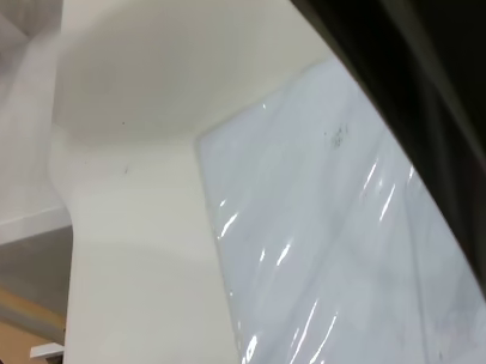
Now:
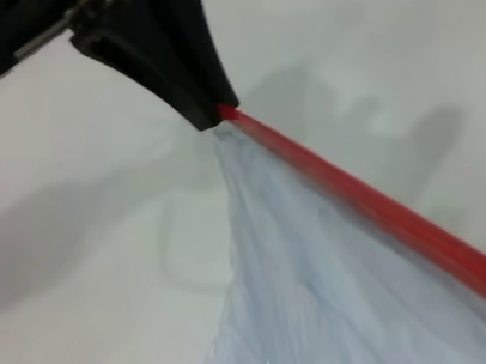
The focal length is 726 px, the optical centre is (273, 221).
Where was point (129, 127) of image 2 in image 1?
out of view
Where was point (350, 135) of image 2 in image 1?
out of view
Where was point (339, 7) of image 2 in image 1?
out of view
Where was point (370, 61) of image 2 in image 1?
out of view
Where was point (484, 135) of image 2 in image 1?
out of view
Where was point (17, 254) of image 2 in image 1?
[189, 43]
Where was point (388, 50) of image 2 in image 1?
out of view
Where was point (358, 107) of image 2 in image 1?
out of view
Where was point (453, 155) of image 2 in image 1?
out of view
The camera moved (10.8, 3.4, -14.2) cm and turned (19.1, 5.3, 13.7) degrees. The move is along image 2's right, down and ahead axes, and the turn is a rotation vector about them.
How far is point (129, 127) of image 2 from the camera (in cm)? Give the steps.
Match in image 1: out of view, so can't triangulate
Estimated depth ≈ 61.1 cm
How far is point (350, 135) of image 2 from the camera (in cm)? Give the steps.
Match in image 1: out of view, so can't triangulate
Estimated depth ≈ 46.7 cm
